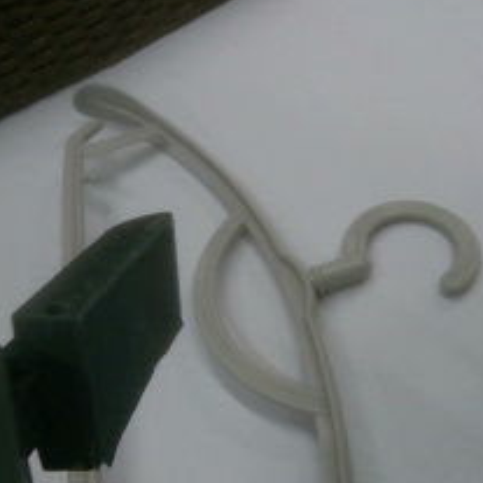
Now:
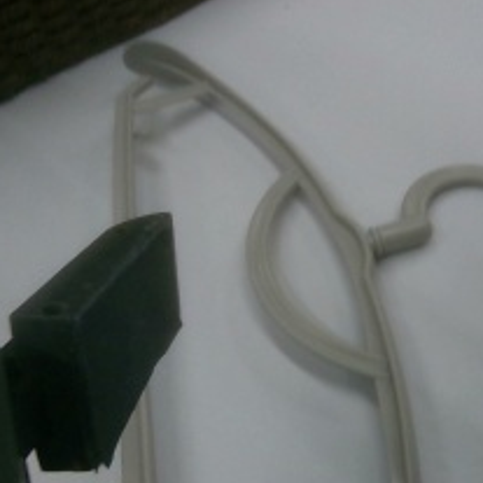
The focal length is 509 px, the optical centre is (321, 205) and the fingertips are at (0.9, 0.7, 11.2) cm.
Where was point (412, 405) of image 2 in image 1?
[351, 438]
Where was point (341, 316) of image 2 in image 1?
[285, 355]
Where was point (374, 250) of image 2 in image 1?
[316, 288]
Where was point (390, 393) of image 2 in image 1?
[330, 428]
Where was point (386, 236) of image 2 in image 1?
[327, 274]
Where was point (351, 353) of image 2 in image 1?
[293, 391]
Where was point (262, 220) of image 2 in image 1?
[210, 261]
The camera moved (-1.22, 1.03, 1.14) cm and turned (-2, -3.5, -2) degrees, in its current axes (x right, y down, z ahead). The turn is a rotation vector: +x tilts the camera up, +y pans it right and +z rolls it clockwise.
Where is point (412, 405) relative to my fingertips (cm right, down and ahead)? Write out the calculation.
In image 1: (351, 438)
Lens distortion: small
Corrected for the turn = (351, 438) rotated by (2, 3.5, 2) degrees = (374, 419)
Disparity in x = 374 - 412 = -38 px
Pixels from centre = 374 - 321 = 53 px
Depth = (focal length * move right - pixels from centre * move ahead) / disparity = (509 * (-1.22) - 53 * 1.14) / (-38) = (-620.98 - 60.42) / (-38) = -681.4 / (-38) = 17.9 cm
Right of the camera = (x - centre x) * depth / focal length = (412 - 321) * 17.9 / 509 = 3.2 cm
Down from the camera = (y - centre y) * depth / focal length = (405 - 205) * 17.9 / 509 = 7.0 cm
From the fingertips = (right, down, depth) - fingertips = (3.2, 7.0, 17.9) - (0.9, 0.7, 11.2) = (2.3, 6.3, 6.7) cm
Between the fingers? no
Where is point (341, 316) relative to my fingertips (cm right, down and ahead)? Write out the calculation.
In image 1: (285, 355)
Lens distortion: small
Corrected for the turn = (285, 355) rotated by (2, 3.5, 2) degrees = (312, 335)
Disparity in x = 312 - 341 = -29 px
Pixels from centre = 312 - 321 = -9 px
Depth = (focal length * move right - pixels from centre * move ahead) / disparity = (509 * (-1.22) - (-9) * 1.14) / (-29) = (-620.98 - (-10.26)) / (-29) = -610.72 / (-29) = 21.1 cm
Right of the camera = (x - centre x) * depth / focal length = (341 - 321) * 21.1 / 509 = 0.8 cm
Down from the camera = (y - centre y) * depth / focal length = (316 - 205) * 21.1 / 509 = 4.6 cm
From the fingertips = (right, down, depth) - fingertips = (0.8, 4.6, 21.1) - (0.9, 0.7, 11.2) = (-0.1, 3.9, 9.9) cm
Between the fingers? no
